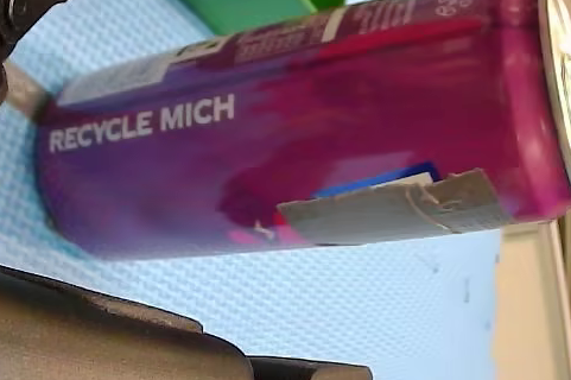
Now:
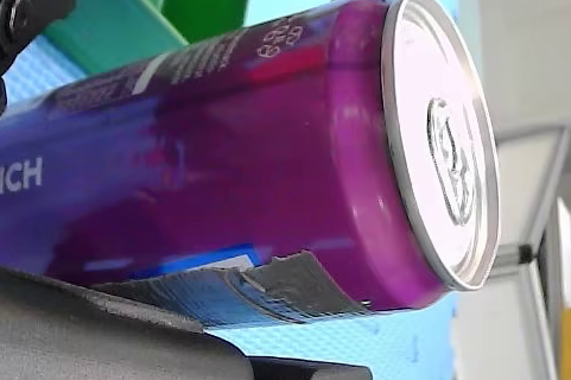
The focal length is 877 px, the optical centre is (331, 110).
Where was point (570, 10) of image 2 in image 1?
out of view
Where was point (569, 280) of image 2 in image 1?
out of view
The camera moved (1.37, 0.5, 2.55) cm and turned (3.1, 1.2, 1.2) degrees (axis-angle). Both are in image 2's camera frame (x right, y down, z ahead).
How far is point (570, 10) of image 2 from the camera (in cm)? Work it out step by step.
Match in image 1: out of view, so can't triangulate
Depth ≈ 160.9 cm
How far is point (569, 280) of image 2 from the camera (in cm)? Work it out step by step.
Match in image 1: out of view, so can't triangulate
Depth ≈ 139.6 cm
